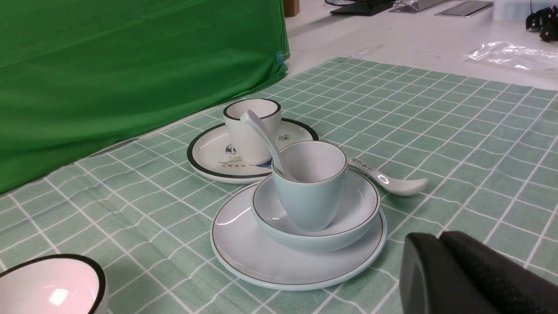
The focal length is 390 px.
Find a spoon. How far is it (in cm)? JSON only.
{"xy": [403, 188], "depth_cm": 45.7}
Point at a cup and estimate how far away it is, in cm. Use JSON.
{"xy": [314, 159], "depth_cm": 40.9}
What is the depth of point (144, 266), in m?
0.396
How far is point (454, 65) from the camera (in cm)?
87.6
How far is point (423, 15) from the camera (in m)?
1.343
